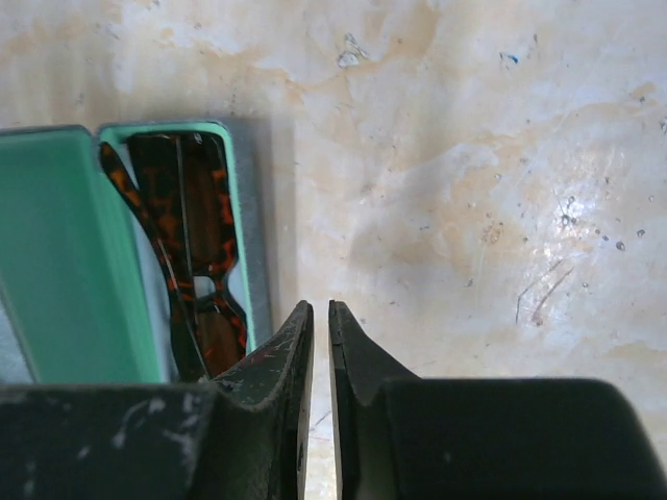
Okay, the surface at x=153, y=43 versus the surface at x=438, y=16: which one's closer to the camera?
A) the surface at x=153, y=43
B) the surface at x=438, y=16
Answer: B
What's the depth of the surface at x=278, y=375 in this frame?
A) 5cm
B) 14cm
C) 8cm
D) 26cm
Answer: C
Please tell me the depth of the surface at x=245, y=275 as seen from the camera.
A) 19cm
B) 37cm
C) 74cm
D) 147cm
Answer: A
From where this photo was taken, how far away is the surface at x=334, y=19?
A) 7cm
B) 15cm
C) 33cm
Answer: B
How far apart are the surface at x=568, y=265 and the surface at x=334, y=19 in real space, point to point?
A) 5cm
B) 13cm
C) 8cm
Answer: B
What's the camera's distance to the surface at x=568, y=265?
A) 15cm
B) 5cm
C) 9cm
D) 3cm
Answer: A
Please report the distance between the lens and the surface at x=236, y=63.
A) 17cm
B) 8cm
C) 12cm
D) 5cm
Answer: A
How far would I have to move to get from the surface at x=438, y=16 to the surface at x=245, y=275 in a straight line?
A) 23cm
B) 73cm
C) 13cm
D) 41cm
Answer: C
